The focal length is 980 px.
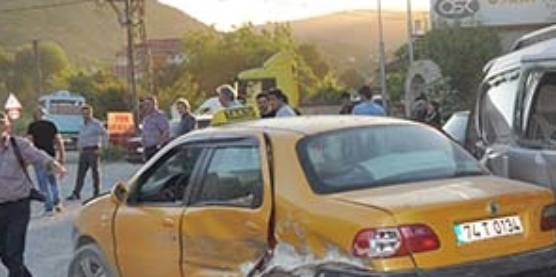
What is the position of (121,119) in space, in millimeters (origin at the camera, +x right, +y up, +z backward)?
(-5587, 658, -36512)

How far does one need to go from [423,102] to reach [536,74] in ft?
33.3

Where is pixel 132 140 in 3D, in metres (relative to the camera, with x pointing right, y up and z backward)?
(-4.35, -0.07, -30.60)

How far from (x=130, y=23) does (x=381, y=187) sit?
40570mm

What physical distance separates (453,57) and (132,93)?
53.0ft

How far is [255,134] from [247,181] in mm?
319

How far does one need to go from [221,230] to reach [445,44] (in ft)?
102

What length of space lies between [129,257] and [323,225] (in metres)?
2.19

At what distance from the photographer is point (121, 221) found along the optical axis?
288 inches

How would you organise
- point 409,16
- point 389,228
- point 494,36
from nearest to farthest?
point 389,228, point 409,16, point 494,36

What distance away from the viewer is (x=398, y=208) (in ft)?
17.4

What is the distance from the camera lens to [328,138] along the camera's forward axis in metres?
6.13

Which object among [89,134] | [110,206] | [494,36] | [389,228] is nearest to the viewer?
[389,228]

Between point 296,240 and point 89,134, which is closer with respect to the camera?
point 296,240

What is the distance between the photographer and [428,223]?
5263mm

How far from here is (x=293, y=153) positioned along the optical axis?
19.6 feet

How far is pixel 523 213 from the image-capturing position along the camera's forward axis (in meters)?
5.52

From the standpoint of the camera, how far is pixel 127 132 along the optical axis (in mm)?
35693

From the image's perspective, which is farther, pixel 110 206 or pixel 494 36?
pixel 494 36

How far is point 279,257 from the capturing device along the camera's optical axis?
229 inches

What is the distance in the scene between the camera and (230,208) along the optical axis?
6.25 m

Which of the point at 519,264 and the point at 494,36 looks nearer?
the point at 519,264

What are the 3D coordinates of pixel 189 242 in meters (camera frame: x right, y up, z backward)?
(-0.58, -0.69, -6.58)
